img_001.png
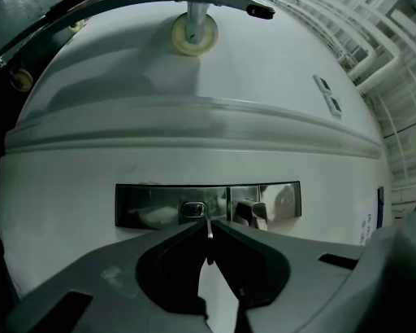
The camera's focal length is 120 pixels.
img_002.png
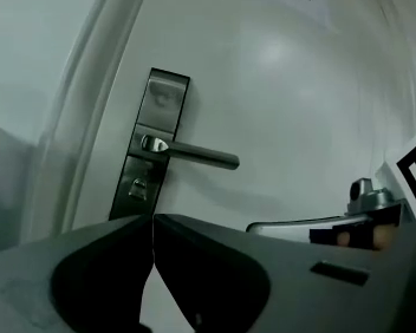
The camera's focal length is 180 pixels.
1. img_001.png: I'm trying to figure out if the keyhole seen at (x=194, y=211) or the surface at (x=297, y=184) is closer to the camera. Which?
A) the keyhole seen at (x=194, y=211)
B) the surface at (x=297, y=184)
A
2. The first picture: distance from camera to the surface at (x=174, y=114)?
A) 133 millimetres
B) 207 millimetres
B
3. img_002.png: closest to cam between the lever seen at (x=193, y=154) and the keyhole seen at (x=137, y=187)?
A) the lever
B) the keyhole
A
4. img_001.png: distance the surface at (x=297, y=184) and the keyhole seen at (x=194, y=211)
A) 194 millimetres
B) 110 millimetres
A
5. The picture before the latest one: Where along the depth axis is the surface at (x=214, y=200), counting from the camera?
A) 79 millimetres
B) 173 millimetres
B
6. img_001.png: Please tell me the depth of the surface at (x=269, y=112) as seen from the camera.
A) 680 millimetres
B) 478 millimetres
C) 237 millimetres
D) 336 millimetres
C
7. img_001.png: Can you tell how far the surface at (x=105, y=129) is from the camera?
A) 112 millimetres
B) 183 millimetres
B
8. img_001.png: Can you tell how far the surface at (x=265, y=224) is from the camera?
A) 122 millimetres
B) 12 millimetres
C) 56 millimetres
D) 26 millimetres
A
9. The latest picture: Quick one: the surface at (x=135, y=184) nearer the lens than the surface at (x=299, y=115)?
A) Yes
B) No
A
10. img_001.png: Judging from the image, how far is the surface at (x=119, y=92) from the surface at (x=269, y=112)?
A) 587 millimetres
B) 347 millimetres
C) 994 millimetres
B
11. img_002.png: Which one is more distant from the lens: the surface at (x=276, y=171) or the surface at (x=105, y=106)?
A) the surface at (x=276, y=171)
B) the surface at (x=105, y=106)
A
